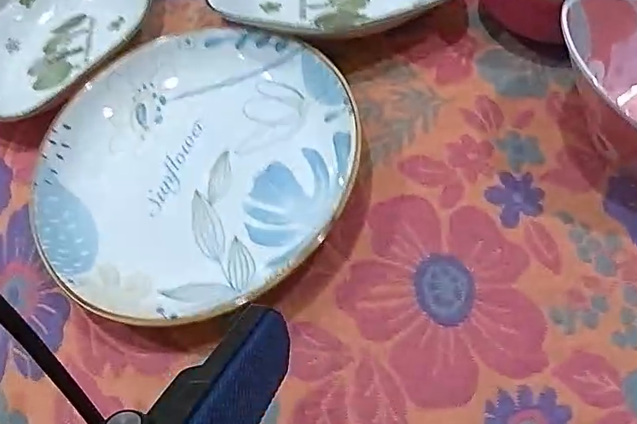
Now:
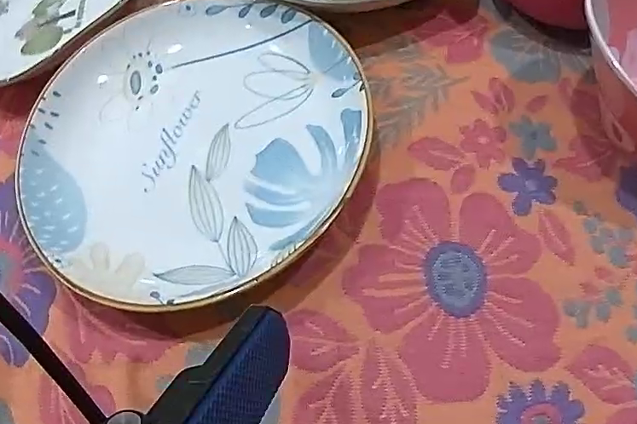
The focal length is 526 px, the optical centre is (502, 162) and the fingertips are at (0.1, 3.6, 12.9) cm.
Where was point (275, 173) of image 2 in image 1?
[271, 195]
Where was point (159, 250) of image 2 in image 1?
[164, 270]
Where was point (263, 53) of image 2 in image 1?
[259, 81]
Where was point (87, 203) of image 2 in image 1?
[98, 227]
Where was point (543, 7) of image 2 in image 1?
[527, 24]
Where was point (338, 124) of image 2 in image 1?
[330, 146]
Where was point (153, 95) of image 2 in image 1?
[157, 125]
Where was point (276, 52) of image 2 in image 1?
[272, 80]
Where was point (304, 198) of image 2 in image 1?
[298, 218]
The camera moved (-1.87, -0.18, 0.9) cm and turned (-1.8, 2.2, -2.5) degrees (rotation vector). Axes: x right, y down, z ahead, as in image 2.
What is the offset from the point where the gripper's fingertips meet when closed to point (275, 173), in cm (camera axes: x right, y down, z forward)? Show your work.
Same point in image 1: (271, 195)
Lens distortion: too large to triangulate
Estimated depth ≈ 24.6 cm
Right of the camera ≈ -11.4 cm
Down from the camera ≈ 0.5 cm
Offset = (right, down, depth) - fingertips = (-11.4, 0.5, 24.6) - (0.1, 3.6, 12.9) = (-11.5, -3.1, 11.7) cm
Is that point where the fingertips would close? no
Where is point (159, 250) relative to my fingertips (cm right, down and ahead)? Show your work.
Same point in image 1: (164, 270)
Lens distortion: too large to triangulate
Estimated depth ≈ 20.5 cm
Right of the camera ≈ -16.0 cm
Down from the camera ≈ 4.1 cm
Offset = (right, down, depth) - fingertips = (-16.0, 4.1, 20.5) - (0.1, 3.6, 12.9) = (-16.1, 0.5, 7.6) cm
Is that point where the fingertips would close? no
